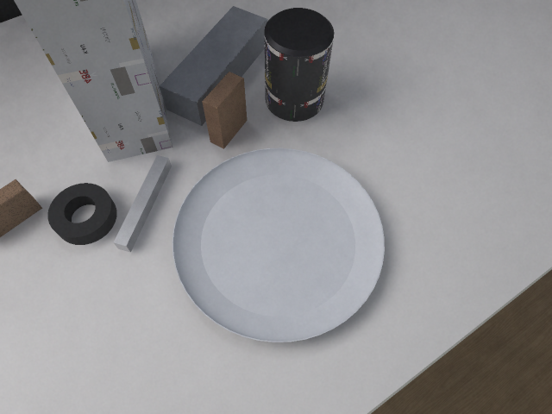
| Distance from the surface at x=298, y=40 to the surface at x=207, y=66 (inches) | 5.1 |
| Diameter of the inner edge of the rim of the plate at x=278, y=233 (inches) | 8.4 |
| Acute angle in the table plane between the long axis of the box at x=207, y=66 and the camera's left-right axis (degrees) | 61 |
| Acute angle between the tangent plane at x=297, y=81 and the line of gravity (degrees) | 0 |
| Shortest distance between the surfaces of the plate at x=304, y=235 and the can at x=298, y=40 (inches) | 2.0 |
